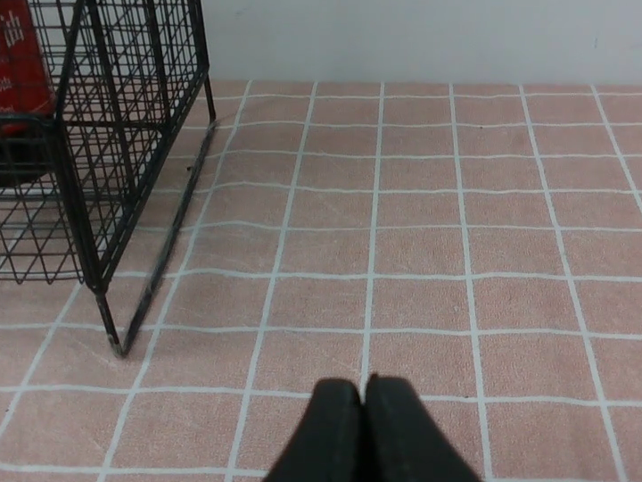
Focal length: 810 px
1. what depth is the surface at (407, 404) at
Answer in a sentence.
The distance between the camera and the surface at (407, 404) comes out to 10.4 centimetres.
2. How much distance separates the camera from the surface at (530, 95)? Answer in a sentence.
The distance between the camera and the surface at (530, 95) comes out to 55.2 centimetres.
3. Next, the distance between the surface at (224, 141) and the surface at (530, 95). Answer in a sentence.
In the real scene, the surface at (224, 141) and the surface at (530, 95) are separated by 21.2 centimetres, point to point.
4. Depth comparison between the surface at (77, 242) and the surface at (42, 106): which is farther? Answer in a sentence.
Ranking the surface at (77, 242) and the surface at (42, 106) by depth, the farther comes out as the surface at (42, 106).
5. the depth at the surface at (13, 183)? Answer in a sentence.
Looking through the camera, the surface at (13, 183) is about 43.2 centimetres away.
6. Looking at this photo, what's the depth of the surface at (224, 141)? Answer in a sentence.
Along the camera's viewing axis, the surface at (224, 141) is 51.6 centimetres out.
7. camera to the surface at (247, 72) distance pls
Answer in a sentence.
The distance between the lens and the surface at (247, 72) is 59.2 centimetres.
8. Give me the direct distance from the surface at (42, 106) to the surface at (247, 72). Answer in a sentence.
A string stretched from the surface at (42, 106) to the surface at (247, 72) would measure 20.4 centimetres.
